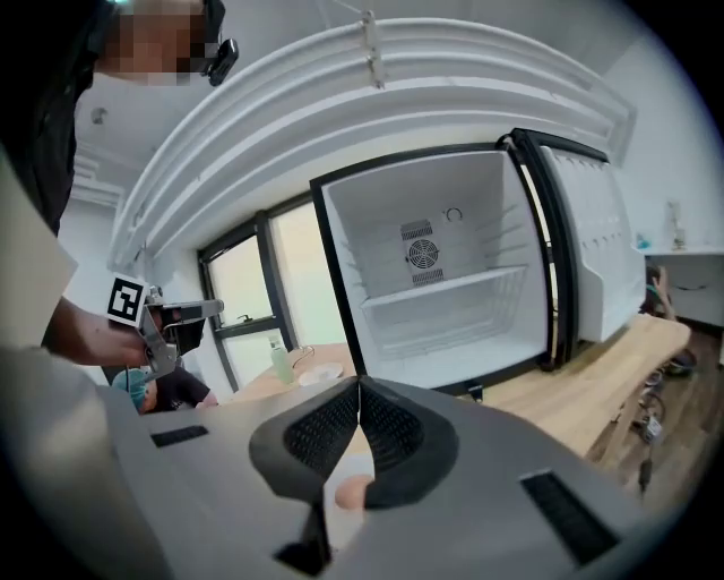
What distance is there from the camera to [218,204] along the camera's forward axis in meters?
0.967

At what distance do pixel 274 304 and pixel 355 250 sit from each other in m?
1.027

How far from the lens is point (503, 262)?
0.341 metres

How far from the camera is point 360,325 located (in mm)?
307

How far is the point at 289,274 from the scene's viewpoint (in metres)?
1.259

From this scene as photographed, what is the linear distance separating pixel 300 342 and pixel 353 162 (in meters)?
1.349

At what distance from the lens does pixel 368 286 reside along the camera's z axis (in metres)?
0.473

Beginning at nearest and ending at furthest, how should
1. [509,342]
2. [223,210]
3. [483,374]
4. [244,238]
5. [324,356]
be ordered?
[483,374] < [509,342] < [324,356] < [223,210] < [244,238]

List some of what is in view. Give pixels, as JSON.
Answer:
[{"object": "wire shelf", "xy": [448, 282]}]

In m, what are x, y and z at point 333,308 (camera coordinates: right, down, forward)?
(-0.203, 0.120, 1.202)

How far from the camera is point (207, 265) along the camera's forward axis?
1354 millimetres

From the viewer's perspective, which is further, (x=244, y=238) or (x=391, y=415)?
(x=244, y=238)

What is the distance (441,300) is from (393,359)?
216 millimetres

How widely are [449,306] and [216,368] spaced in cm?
198.4

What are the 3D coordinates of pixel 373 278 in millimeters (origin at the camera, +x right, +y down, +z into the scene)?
(35, -39, 490)

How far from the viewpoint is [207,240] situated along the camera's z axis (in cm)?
124.7

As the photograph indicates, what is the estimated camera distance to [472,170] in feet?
0.918

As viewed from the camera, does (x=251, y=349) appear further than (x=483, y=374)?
Yes
